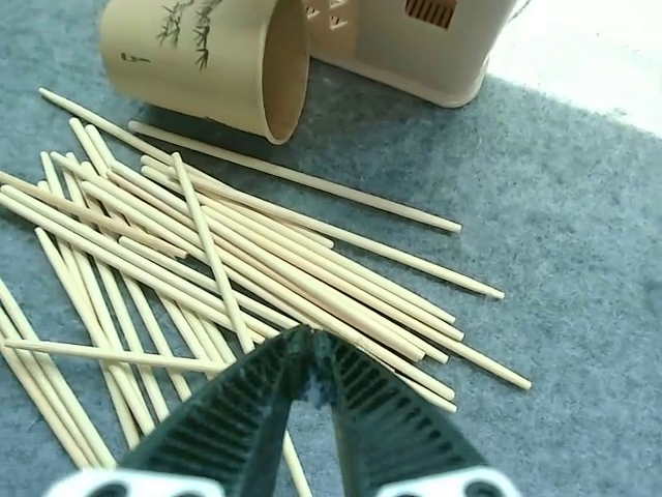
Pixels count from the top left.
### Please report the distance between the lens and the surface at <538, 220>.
around 25.9 cm

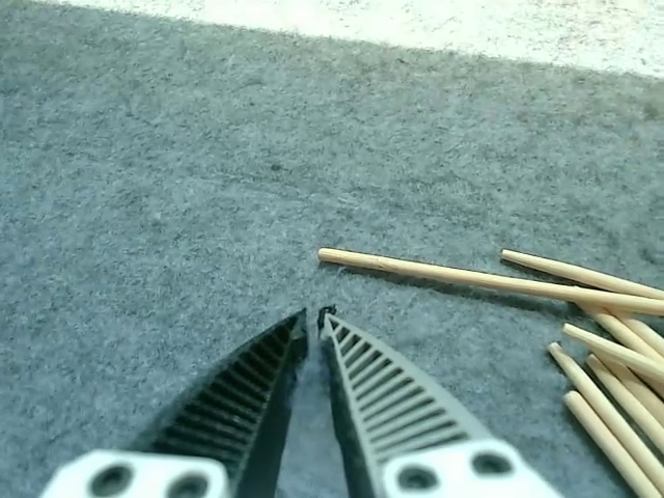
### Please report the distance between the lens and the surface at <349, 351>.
around 12.0 cm

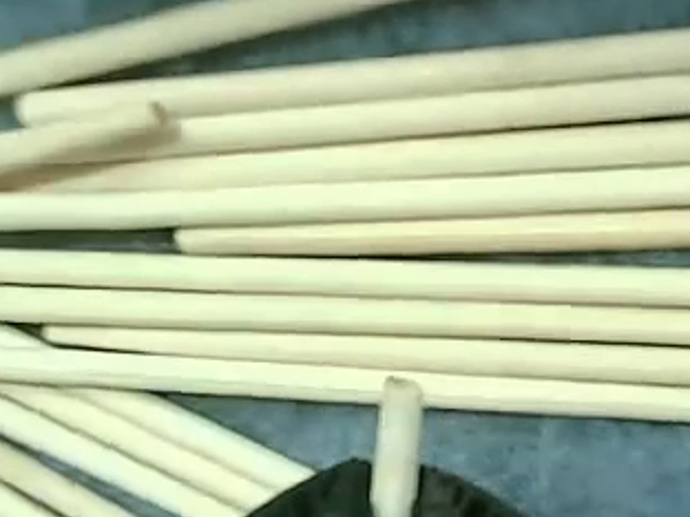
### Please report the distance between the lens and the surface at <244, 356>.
around 15.4 cm

